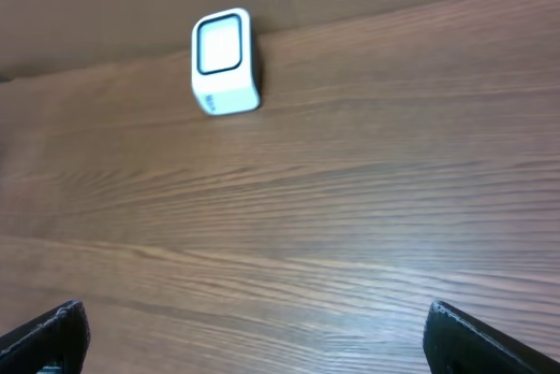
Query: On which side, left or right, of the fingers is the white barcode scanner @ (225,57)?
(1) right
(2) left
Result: (2) left
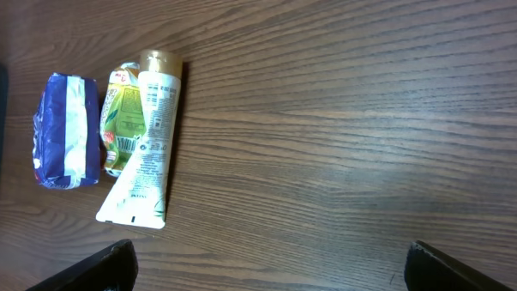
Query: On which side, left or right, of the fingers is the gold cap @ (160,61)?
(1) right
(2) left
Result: (2) left
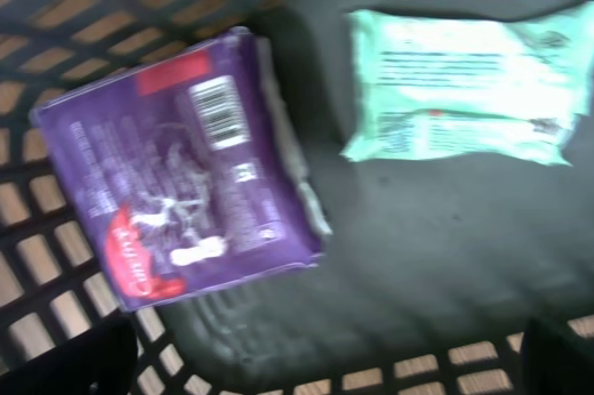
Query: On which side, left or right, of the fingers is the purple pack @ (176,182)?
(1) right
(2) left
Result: (2) left
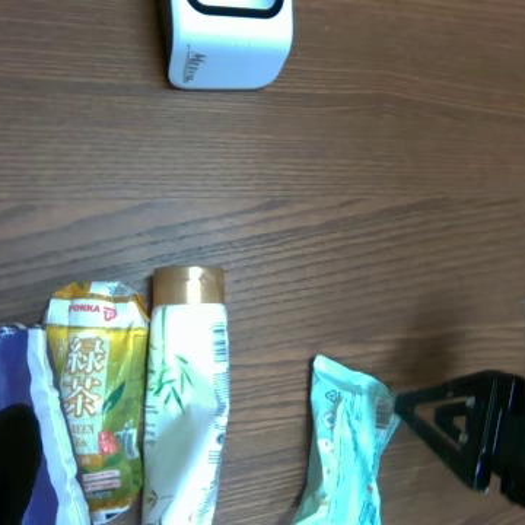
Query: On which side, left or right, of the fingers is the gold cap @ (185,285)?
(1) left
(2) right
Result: (1) left
